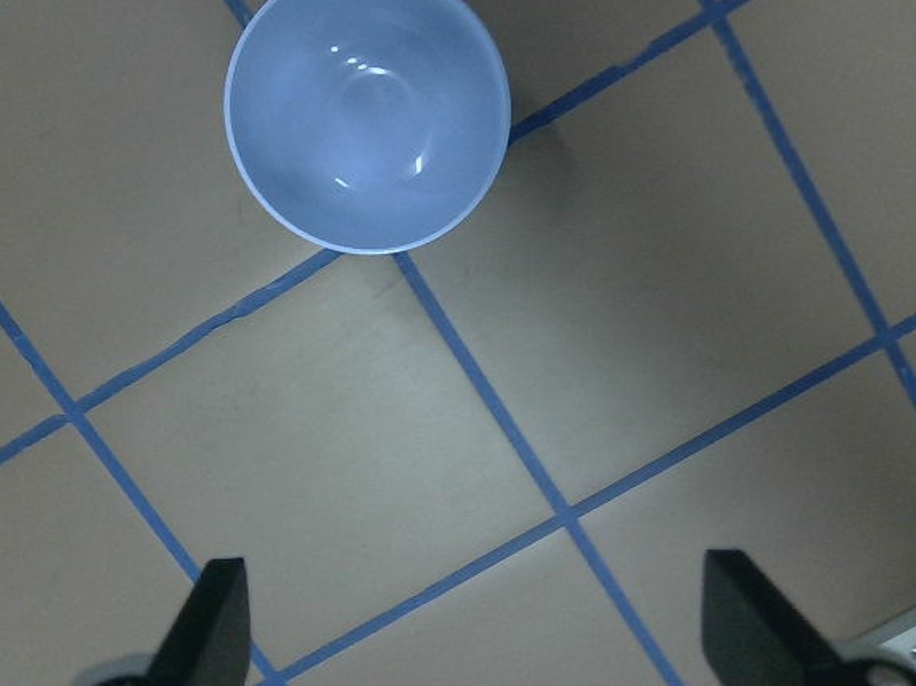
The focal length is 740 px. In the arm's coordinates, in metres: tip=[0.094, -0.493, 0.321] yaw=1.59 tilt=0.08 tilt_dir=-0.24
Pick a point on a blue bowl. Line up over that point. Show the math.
Blue bowl: pixel (367, 105)
Spot straight below the gripper: (442, 298)
Offset right in the picture ≈ -0.045 m
Offset up in the picture ≈ 0.120 m
Picture right, in the arm's axes = (cos(yaw), sin(yaw)) = (cos(1.59), sin(1.59)) = (-0.019, 1.000)
Picture up, in the arm's axes = (-sin(yaw), cos(yaw)) = (-1.000, -0.019)
Move = offset right × picture right + offset up × picture up = -0.045 × (-0.019, 1.000) + 0.120 × (-1.000, -0.019) = (-0.119, -0.047) m
New position = tip + move = (0.094, -0.493) + (-0.119, -0.047) = (-0.025, -0.540) m
Distance to move = √((-0.119)² + (-0.047)²) = 0.128 m
Lined up already (within 0.02 m)? 0.128 ≥ 0.02, so no
